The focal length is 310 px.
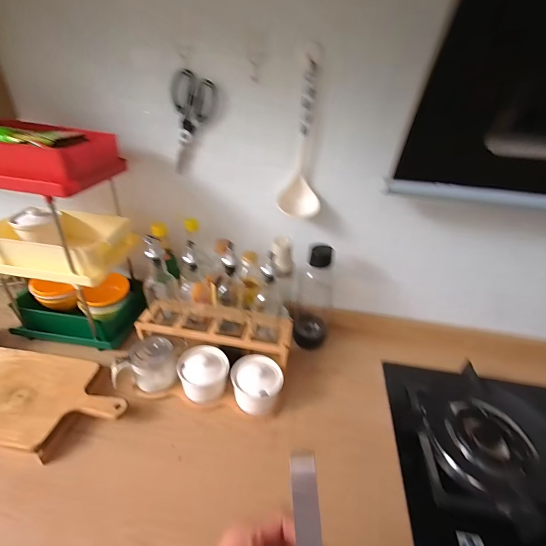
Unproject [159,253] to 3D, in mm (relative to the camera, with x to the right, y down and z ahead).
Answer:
(-214, -37, 589)

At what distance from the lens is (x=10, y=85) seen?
668 mm

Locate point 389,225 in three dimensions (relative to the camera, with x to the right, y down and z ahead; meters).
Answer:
(0.274, -0.112, 0.732)

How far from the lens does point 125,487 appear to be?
496mm

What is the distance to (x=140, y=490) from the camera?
49.2 cm

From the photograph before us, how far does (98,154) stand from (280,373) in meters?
0.534

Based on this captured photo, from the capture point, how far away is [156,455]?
536 millimetres

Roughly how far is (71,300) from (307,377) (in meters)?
0.587

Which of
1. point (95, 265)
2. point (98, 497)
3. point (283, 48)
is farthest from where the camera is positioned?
point (95, 265)

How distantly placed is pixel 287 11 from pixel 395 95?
23.0 cm

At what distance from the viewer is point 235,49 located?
55.4 centimetres

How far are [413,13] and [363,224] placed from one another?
37.3 centimetres

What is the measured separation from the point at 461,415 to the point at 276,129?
26.44 inches

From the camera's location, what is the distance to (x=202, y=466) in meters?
0.521

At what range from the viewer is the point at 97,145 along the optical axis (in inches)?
22.43

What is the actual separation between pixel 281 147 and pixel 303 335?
0.437 metres

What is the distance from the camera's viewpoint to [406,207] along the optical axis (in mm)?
714

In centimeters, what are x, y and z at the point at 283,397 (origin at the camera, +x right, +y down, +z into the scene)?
(2.1, 25.9, 65.1)

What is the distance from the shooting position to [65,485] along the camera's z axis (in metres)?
0.497

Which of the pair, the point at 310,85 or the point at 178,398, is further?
the point at 178,398

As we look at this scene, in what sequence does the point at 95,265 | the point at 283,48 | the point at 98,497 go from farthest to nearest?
the point at 95,265 → the point at 283,48 → the point at 98,497

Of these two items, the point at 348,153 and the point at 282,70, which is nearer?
the point at 282,70
